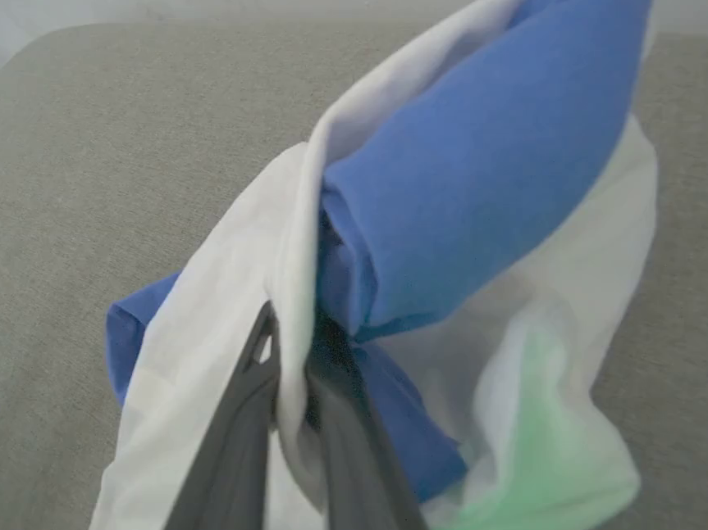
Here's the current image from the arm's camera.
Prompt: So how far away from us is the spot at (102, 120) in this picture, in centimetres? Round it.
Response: Its depth is about 31 cm.

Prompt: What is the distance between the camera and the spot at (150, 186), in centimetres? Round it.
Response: Estimated at 26 cm.

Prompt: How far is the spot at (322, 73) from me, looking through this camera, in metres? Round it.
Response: Estimated at 0.28 m.

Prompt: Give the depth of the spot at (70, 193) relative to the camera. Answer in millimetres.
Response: Roughly 276 mm.

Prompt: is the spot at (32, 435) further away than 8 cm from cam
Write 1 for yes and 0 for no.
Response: 1

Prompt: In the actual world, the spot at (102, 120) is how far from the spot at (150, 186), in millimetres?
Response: That's roughly 110 mm.

